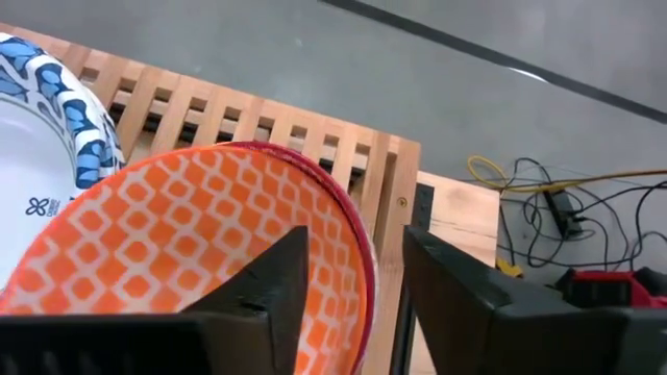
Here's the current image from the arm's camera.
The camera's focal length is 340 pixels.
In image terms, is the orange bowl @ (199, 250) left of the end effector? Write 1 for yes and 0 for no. 1
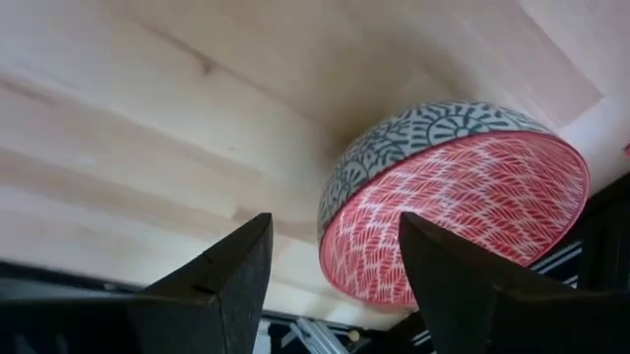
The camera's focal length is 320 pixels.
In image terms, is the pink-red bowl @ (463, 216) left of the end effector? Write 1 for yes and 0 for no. 0
